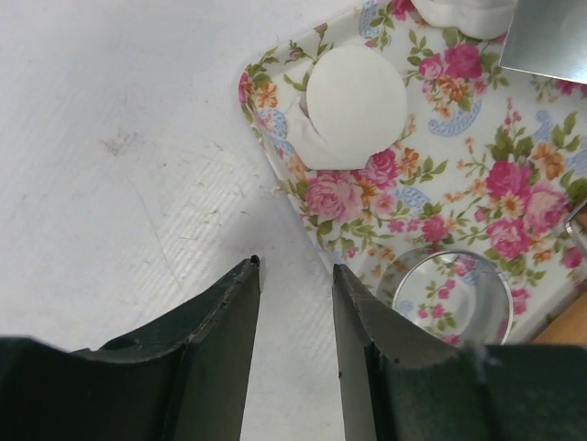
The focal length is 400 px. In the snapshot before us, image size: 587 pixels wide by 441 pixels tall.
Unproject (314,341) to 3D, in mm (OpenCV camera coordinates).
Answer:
(13, 74, 243)

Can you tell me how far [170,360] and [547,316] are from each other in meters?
0.270

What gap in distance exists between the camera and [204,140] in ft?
0.775

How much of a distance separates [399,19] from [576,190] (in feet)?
0.528

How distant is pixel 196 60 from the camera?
0.235 m

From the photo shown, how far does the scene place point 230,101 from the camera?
0.238 metres

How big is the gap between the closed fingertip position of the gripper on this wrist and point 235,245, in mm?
96

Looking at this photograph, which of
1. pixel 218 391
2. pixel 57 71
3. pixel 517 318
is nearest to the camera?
pixel 218 391

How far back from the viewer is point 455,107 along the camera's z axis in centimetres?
24.7

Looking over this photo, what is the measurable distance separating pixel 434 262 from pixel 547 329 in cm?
8.2

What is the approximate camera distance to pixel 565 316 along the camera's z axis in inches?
9.37

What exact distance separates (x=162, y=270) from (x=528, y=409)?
227 millimetres

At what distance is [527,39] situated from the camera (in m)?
0.192

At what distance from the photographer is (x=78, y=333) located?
0.231m

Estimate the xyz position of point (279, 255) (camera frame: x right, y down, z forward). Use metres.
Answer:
(-0.008, 0.021, 0.241)

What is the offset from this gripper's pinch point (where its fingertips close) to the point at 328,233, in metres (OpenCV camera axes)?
(0.021, -0.011, 0.092)

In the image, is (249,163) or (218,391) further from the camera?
(249,163)

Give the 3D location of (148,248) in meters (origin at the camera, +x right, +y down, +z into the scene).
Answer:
(-0.085, 0.016, 0.234)

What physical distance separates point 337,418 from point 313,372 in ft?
0.110

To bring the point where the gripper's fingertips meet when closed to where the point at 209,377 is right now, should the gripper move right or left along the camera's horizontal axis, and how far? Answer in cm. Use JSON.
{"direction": "left", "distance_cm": 1.7}

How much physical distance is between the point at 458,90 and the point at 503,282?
0.411 ft

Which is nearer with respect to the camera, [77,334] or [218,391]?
[218,391]

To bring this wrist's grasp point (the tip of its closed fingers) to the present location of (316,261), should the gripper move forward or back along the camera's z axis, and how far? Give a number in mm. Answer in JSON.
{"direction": "forward", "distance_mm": 94}

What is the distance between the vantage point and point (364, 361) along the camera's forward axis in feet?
0.201

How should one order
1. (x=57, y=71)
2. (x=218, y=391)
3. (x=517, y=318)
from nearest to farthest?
(x=218, y=391), (x=57, y=71), (x=517, y=318)

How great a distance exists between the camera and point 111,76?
0.231 metres

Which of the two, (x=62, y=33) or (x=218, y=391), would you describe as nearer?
(x=218, y=391)
